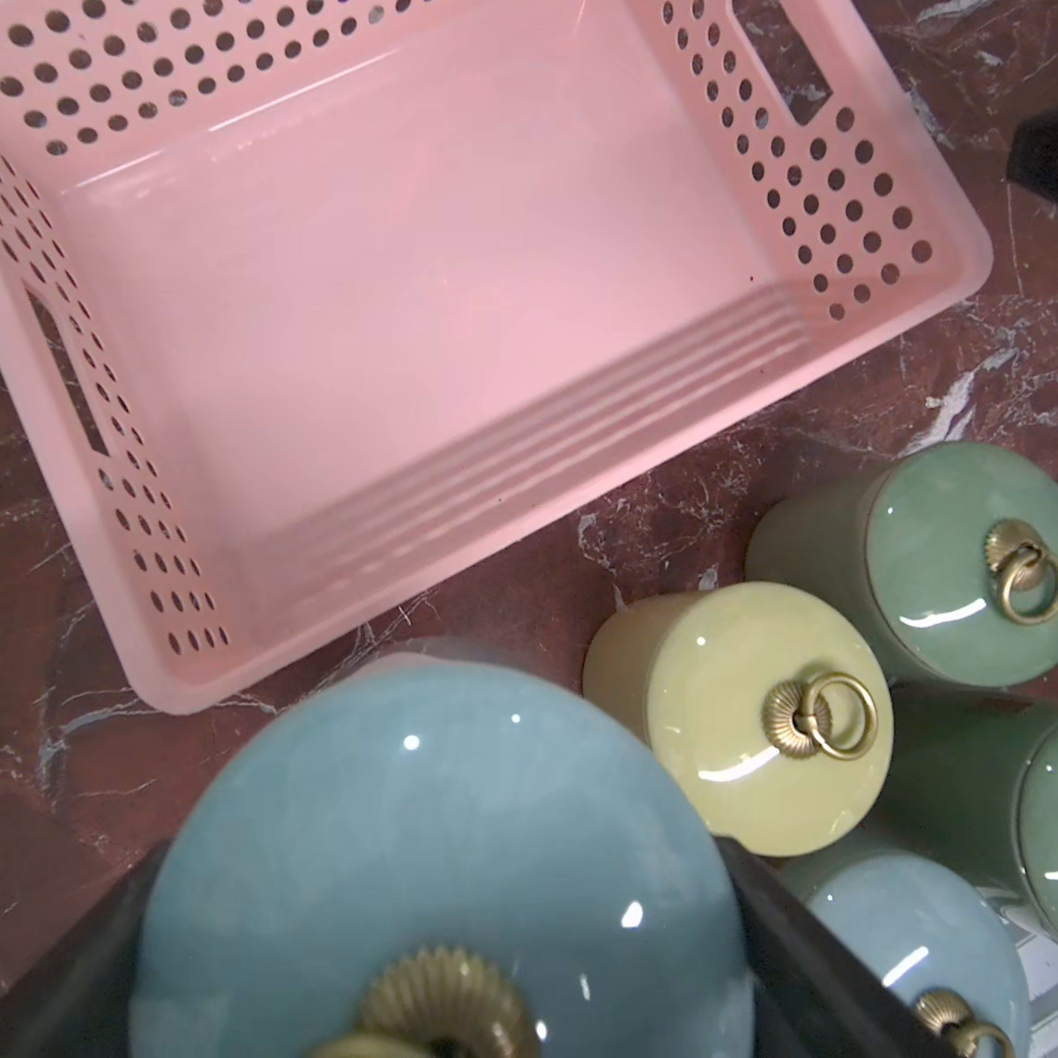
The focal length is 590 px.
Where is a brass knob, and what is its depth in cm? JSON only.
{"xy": [1022, 560], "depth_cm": 18.9}
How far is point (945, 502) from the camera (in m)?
0.20
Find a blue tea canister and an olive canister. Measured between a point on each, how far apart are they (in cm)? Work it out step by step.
Blue tea canister: at (446, 868), depth ≈ 7.0 cm
Olive canister: at (940, 545), depth ≈ 20.0 cm
Offset across the image ≈ 17.1 cm
Depth offset = 20.0 - 7.0 = 13.0 cm
Straight-line distance = sqrt(offset across the image^2 + depth offset^2) = sqrt(17.1^2 + 13.0^2) = 21.5 cm
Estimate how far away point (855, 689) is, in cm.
18.2
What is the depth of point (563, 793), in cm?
7.5
